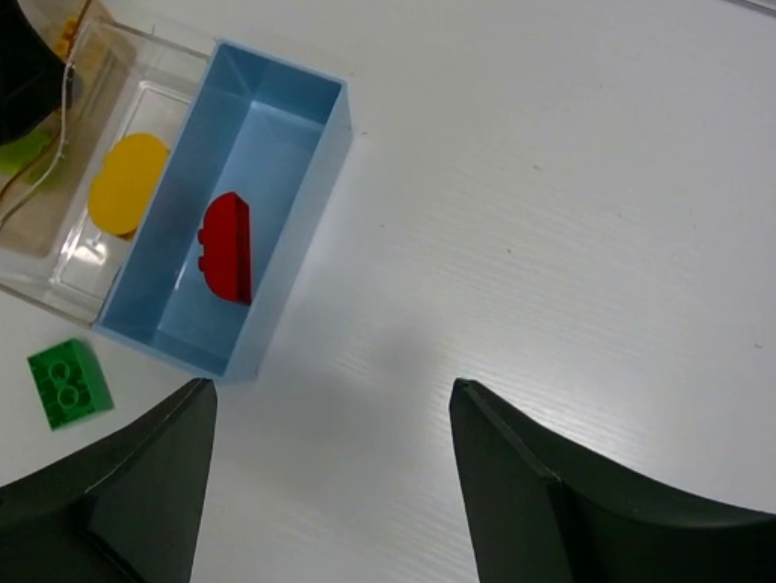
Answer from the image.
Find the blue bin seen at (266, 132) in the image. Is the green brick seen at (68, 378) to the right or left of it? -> Left
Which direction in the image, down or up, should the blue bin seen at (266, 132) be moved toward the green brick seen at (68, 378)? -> Down
